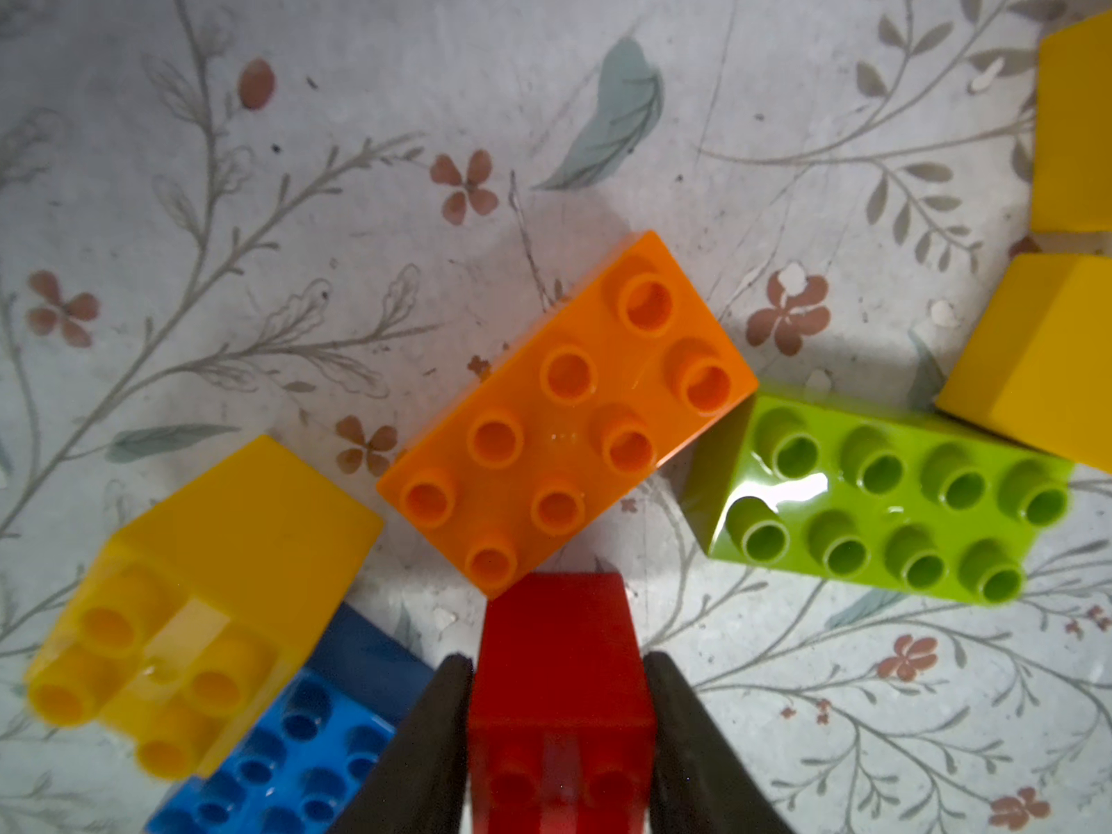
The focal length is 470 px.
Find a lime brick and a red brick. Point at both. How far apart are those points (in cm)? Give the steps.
Lime brick: at (879, 498), depth ≈ 8.6 cm
Red brick: at (552, 620), depth ≈ 9.2 cm
Offset across the image ≈ 6.5 cm
Depth offset = 9.2 - 8.6 = 0.6 cm
Distance = √(offset across the image² + depth offset²) = √(6.5² + 0.6²) = 6.5 cm
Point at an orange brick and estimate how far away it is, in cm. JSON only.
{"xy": [566, 415], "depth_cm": 7.8}
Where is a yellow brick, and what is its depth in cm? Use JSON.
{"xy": [222, 578], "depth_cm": 7.6}
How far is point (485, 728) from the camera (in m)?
0.072
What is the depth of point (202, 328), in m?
0.091
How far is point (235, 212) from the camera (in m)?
0.085
